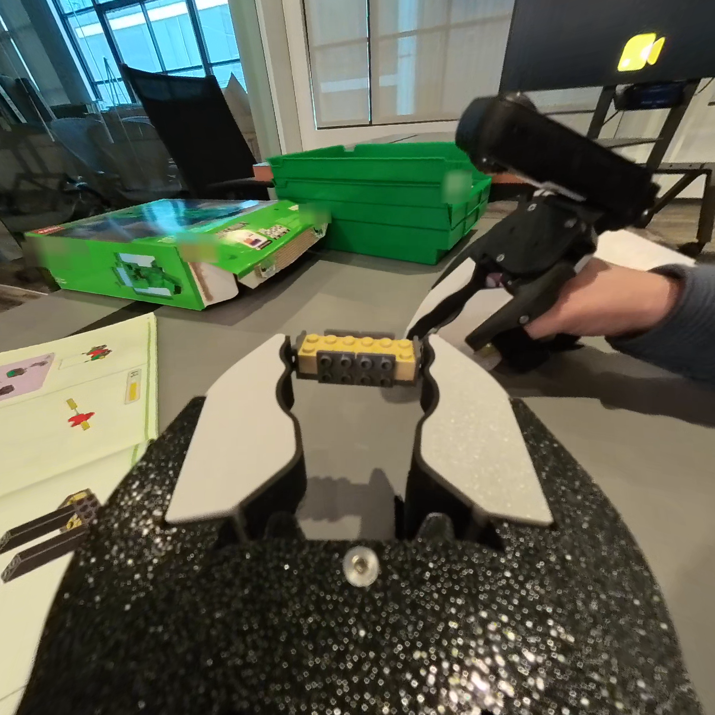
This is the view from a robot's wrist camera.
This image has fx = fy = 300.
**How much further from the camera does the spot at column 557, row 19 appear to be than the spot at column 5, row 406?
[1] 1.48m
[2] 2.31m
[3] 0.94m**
1

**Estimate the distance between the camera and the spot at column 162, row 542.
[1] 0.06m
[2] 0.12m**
1

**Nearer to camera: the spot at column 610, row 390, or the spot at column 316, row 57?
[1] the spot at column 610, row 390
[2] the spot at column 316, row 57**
1

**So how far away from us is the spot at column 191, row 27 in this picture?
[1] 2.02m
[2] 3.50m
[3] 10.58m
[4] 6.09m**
2

